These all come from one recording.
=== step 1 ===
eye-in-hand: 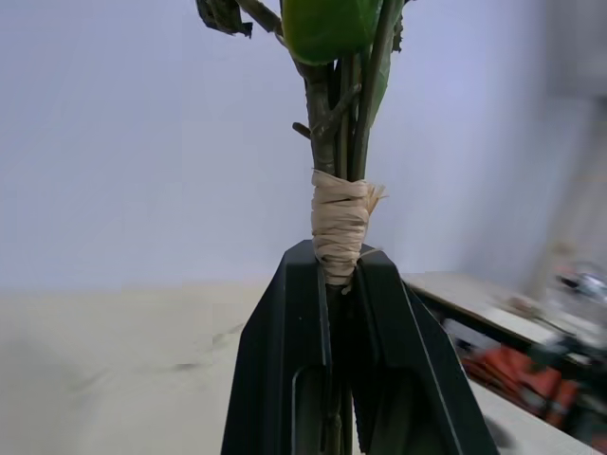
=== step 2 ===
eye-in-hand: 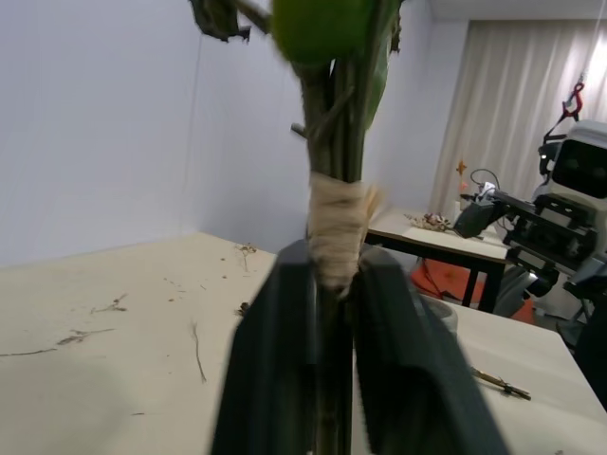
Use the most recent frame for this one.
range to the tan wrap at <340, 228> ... 0.078 m
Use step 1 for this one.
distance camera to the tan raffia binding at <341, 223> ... 0.076 m
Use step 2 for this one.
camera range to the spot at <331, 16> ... 0.066 m
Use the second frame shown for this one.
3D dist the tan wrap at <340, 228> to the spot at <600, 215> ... 0.219 m
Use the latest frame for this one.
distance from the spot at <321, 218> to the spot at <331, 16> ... 0.038 m
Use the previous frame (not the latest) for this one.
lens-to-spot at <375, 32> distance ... 0.069 m
